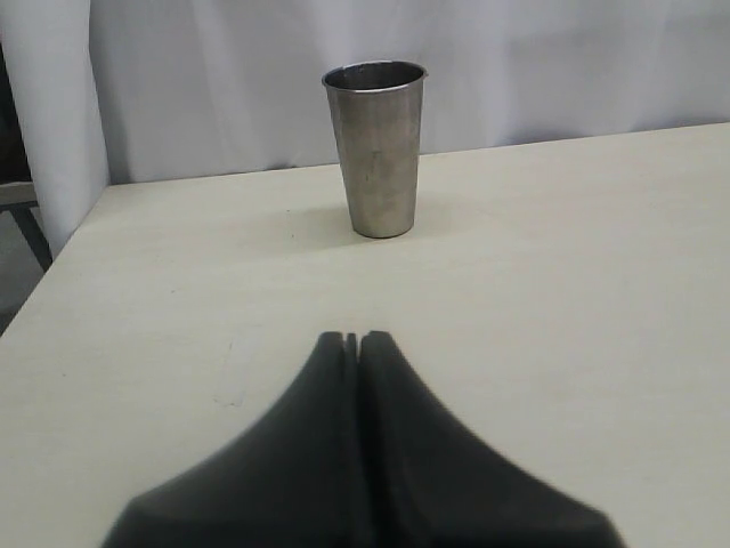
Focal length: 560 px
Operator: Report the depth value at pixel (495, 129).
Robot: 67.1 centimetres
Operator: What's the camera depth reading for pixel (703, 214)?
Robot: 51.1 centimetres
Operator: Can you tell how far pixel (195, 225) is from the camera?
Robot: 57.2 centimetres
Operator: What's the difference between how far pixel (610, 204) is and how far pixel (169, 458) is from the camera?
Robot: 21.1 centimetres
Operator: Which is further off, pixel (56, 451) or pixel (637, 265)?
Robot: pixel (637, 265)
